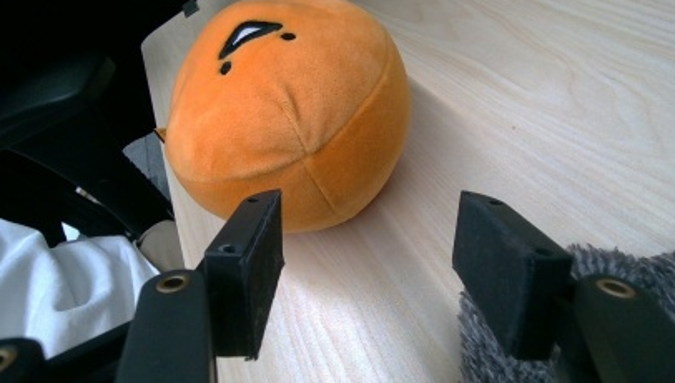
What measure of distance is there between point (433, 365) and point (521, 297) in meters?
0.090

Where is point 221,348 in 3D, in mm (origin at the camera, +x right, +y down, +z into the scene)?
(-23, 32, 72)

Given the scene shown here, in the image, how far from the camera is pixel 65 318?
0.853 feet

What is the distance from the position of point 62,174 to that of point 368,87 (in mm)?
454

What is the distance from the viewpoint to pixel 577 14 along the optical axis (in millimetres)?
219

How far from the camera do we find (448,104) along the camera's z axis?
8.66 inches

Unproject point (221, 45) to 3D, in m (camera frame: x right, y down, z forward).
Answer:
(-0.046, -0.059, 0.144)

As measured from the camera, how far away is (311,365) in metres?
0.165

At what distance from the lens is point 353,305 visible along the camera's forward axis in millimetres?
174

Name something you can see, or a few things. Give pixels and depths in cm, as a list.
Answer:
- grey furry cloth [486, 360]: 12.7 cm

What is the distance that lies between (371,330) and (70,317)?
0.772 ft

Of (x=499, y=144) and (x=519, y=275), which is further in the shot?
(x=499, y=144)

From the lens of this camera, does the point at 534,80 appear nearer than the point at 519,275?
No

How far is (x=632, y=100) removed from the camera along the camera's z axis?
17.5cm

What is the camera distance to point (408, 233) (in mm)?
183

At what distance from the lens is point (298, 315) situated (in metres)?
0.182

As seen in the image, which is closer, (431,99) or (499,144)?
(499,144)

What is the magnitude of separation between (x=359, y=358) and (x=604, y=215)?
0.397ft
